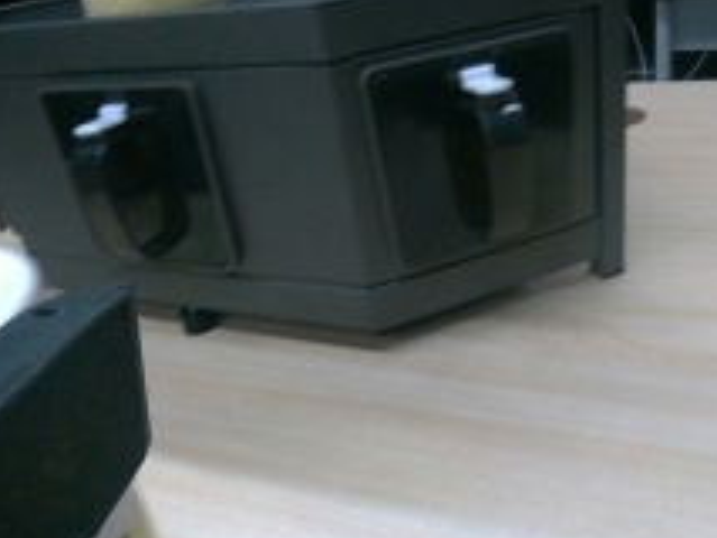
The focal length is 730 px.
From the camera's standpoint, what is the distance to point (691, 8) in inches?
76.65

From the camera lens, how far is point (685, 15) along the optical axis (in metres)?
1.96

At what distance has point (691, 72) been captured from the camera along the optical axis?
206.7 centimetres

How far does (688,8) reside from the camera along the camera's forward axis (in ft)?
6.40

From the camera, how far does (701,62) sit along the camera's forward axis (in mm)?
2042
